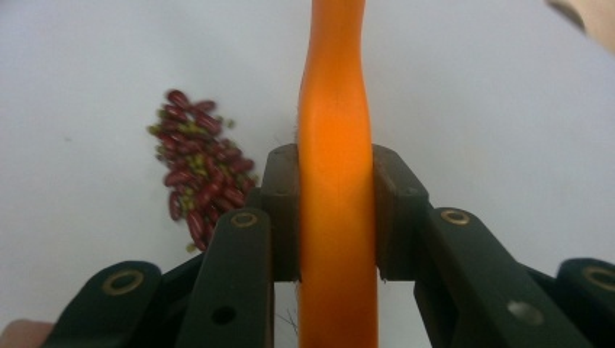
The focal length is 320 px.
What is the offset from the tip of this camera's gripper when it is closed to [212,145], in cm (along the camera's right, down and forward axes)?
(-6.3, -2.2, 6.8)

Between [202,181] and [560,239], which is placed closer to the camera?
[202,181]

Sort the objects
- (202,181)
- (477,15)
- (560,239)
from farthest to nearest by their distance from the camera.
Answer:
(477,15) → (560,239) → (202,181)

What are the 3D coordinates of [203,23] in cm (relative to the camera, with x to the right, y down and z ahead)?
(-6.5, -9.4, 19.8)

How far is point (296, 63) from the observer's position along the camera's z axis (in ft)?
0.655

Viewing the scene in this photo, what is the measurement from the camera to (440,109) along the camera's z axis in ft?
0.672

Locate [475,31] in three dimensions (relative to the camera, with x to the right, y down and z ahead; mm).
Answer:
(119, -101, 221)

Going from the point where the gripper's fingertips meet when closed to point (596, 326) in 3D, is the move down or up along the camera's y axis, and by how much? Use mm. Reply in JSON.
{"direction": "down", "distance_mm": 19}

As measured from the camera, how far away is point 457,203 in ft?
0.633

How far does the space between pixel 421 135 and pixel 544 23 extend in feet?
0.449

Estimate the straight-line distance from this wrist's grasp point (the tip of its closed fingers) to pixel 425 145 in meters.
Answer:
0.111

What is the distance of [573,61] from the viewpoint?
0.226 m

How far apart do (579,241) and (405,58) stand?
0.160 meters

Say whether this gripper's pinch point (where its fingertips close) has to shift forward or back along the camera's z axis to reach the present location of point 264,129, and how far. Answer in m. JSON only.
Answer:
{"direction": "forward", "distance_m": 0.076}

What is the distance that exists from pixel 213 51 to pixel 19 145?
119mm

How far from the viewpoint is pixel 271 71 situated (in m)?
0.196

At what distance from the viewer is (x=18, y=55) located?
181mm

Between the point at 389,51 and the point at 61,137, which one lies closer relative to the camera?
the point at 61,137

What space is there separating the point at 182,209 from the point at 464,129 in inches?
7.10

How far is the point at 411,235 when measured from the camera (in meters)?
0.076

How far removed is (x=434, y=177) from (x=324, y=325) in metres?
0.143

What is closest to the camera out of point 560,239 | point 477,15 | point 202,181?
point 202,181

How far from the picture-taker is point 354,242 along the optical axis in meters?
0.081

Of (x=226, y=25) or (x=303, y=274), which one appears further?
(x=226, y=25)

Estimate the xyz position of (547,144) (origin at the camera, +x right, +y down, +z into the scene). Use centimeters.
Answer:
(16.1, -2.0, 20.9)

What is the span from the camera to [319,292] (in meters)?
0.080

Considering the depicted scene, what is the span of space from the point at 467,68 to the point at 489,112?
1.31 inches
